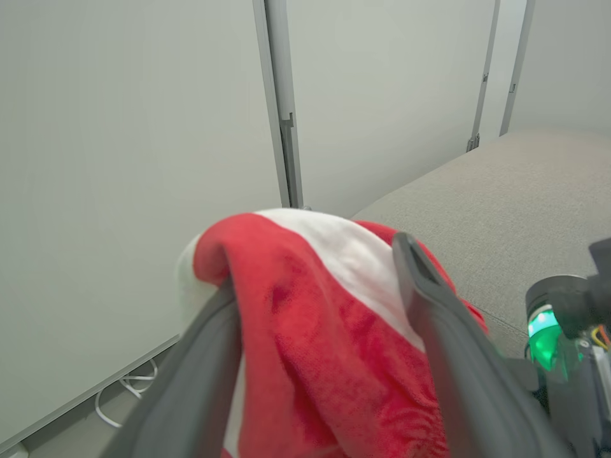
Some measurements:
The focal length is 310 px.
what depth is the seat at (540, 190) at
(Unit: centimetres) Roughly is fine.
56 cm.
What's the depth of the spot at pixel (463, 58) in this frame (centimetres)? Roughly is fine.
109 cm.
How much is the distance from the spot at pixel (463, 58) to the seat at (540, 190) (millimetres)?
789 mm.
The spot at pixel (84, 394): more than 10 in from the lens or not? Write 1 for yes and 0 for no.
1
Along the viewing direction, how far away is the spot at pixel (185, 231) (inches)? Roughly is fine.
27 in.
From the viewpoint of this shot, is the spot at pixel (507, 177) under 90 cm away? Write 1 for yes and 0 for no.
1
